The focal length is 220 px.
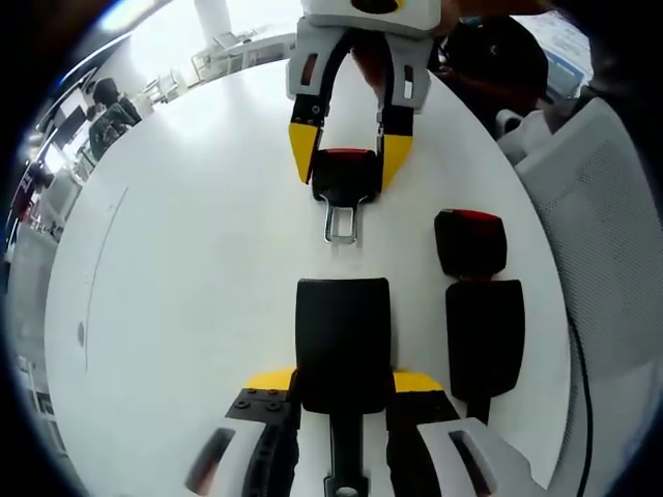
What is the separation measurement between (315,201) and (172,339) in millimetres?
168

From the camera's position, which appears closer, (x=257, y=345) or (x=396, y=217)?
(x=257, y=345)

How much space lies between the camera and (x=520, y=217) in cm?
16.5

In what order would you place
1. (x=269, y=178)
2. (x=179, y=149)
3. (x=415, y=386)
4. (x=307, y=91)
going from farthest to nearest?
(x=179, y=149)
(x=269, y=178)
(x=307, y=91)
(x=415, y=386)

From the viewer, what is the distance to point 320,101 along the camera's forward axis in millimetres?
120

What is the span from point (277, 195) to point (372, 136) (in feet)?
0.396

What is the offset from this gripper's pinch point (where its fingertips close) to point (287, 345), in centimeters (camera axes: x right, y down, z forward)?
(-3.9, -0.6, 1.8)

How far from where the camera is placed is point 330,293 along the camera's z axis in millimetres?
113

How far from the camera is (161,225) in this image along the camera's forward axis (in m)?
0.176

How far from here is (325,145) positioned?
199 mm

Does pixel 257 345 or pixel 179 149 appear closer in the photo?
pixel 257 345

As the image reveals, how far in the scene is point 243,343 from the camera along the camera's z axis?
0.439ft

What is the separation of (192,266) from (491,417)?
269mm

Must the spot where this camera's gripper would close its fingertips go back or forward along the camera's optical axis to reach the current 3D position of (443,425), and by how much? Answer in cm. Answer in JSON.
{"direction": "back", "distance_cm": 6.4}

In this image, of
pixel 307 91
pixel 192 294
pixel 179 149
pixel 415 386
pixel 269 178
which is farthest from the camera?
pixel 179 149

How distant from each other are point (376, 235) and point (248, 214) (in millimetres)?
108

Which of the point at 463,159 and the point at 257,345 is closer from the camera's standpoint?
the point at 257,345

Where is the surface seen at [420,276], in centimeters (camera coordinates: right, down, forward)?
(5.5, 0.9, 14.8)

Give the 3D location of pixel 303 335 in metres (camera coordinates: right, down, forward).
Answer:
(-0.020, 0.036, 0.107)

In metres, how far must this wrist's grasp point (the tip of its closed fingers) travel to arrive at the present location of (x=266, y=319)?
0.064

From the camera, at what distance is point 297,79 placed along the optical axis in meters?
0.107

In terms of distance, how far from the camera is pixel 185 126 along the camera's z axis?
25.7 centimetres

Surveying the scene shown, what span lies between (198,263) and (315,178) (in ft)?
0.391

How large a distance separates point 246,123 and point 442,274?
295mm

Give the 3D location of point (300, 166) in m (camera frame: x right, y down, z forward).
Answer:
(-0.030, -0.072, 0.148)

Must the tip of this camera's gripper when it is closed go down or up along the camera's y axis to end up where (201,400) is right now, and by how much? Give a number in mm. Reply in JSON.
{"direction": "down", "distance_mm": 43}

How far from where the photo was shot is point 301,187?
179 mm
